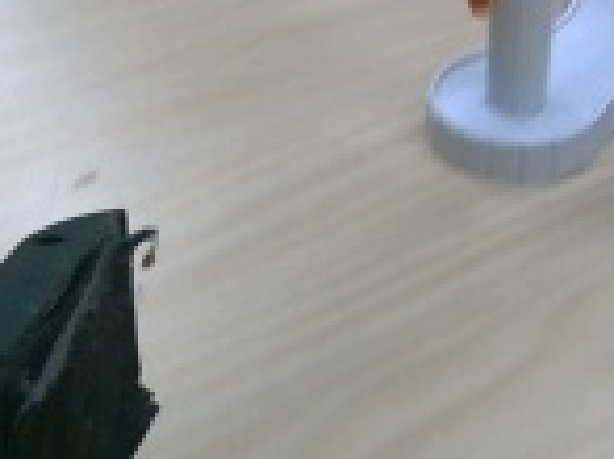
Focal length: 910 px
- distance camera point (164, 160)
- The camera is 30.5 centimeters from point (164, 160).
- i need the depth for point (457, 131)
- Point (457, 131) sits about 28.1 centimeters away.
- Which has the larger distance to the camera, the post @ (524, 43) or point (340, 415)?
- Looks like the post @ (524, 43).
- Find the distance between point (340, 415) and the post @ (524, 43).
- Straight line: 12.6 centimeters.
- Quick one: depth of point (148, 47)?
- 36.2 centimeters or so.
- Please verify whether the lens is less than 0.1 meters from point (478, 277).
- no
